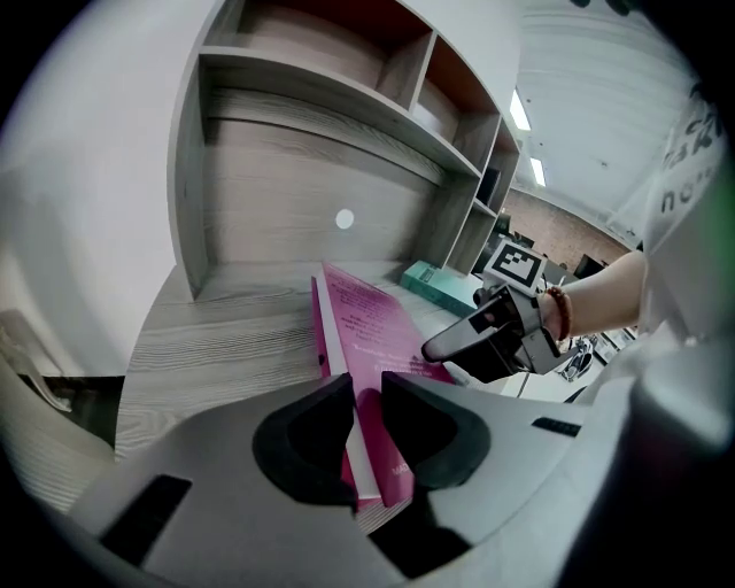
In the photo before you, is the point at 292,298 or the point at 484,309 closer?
the point at 484,309

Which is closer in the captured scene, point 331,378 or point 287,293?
point 331,378

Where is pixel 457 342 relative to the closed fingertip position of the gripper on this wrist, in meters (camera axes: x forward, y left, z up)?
(0.060, -0.090, -0.003)

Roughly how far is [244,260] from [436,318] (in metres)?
0.43

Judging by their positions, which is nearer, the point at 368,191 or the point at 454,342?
the point at 454,342

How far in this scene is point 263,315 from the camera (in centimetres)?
23.0

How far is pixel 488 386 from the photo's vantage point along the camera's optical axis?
0.730 feet

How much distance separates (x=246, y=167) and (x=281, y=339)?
1.000ft

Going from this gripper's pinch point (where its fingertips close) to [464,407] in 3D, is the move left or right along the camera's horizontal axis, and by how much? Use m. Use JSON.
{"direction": "right", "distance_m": 0.029}

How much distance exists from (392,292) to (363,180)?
271mm

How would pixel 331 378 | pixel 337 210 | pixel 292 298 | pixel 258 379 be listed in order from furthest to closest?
1. pixel 337 210
2. pixel 292 298
3. pixel 258 379
4. pixel 331 378

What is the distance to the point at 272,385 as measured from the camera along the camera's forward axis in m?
0.15

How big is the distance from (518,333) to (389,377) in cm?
17.7

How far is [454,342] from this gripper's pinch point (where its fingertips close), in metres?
0.11

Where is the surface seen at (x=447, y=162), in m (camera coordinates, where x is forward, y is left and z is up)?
(0.368, -0.211, 0.335)

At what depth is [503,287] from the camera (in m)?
0.16

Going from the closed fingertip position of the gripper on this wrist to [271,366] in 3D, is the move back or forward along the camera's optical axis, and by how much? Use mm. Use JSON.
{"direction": "forward", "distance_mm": 61}

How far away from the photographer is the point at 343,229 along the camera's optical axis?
41.9 centimetres

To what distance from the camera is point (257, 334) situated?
199mm

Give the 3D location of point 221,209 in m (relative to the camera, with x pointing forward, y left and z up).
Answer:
(0.250, 0.271, 0.152)

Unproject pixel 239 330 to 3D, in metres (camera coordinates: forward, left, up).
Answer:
(0.194, 0.165, -0.052)

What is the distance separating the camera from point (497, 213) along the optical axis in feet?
1.78

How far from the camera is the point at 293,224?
34.7cm

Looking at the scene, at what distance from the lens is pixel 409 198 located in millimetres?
461

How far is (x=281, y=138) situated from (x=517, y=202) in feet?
16.60

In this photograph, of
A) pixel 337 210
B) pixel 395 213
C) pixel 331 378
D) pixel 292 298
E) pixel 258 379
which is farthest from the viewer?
pixel 395 213

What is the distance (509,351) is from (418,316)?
17.9 centimetres
